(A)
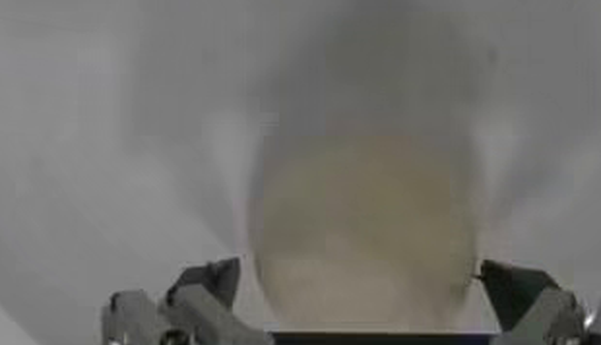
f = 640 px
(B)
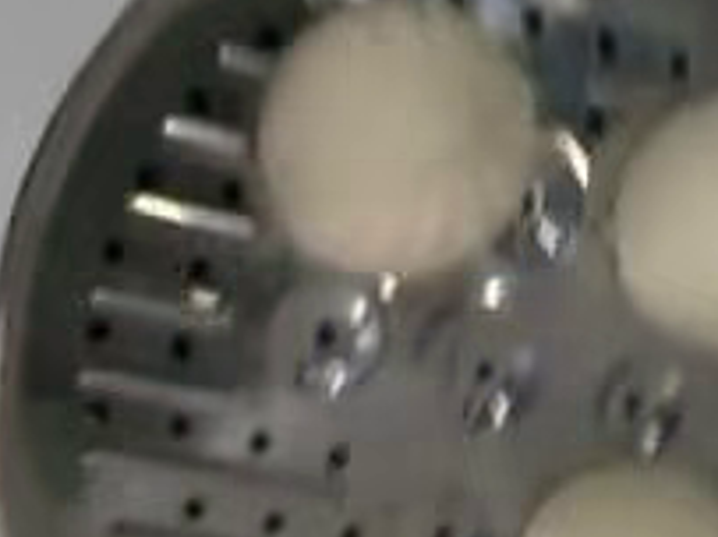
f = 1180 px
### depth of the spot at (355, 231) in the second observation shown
approximately 318 millimeters

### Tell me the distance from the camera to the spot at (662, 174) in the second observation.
approximately 352 millimeters

